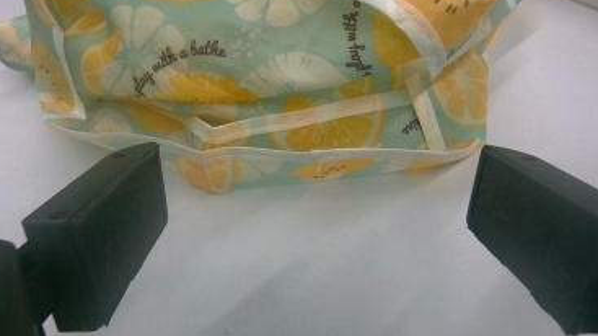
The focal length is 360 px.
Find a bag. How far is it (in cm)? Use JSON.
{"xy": [294, 79], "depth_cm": 13.0}
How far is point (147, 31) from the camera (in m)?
0.133
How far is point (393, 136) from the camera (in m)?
0.156
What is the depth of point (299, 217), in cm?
14.2
